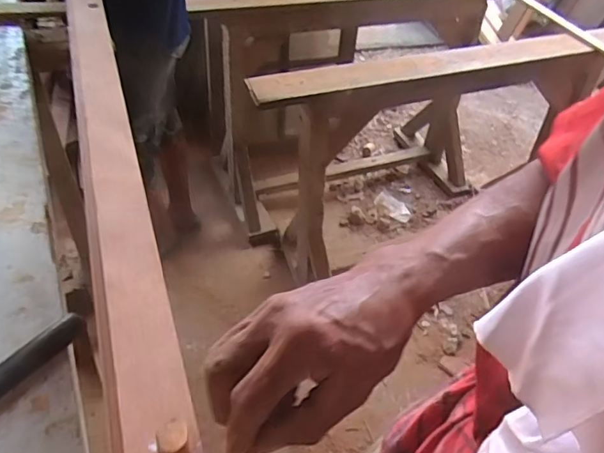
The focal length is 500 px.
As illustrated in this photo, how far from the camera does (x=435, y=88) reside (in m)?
1.19

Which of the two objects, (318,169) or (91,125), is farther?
(318,169)

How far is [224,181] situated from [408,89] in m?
1.04

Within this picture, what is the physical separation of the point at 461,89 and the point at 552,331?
119.4 centimetres

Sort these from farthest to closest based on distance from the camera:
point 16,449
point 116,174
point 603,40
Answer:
point 603,40 → point 116,174 → point 16,449

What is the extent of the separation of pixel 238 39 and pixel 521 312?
4.651 feet

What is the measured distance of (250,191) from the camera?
5.930ft

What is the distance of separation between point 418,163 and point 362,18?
0.74m

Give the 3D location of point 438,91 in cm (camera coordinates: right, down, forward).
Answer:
(34.0, -33.7, 120.5)

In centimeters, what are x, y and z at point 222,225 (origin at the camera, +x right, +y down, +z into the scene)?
(-28.4, -0.4, 178.0)

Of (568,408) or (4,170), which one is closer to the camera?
(568,408)

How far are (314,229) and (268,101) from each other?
45.4 centimetres

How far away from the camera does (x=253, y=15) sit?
1.40 meters

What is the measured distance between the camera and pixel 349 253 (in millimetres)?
1630

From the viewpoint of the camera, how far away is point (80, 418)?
44.1cm

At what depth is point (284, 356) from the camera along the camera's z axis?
268mm

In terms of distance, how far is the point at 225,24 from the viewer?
4.599 feet

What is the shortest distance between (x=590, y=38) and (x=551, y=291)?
146.6cm

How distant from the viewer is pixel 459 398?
450 mm

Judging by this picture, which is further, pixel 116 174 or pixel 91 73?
pixel 91 73

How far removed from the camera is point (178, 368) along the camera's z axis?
35.6 cm

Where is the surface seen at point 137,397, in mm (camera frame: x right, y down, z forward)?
(-109, 113, 337)

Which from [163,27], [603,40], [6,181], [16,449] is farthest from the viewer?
[603,40]
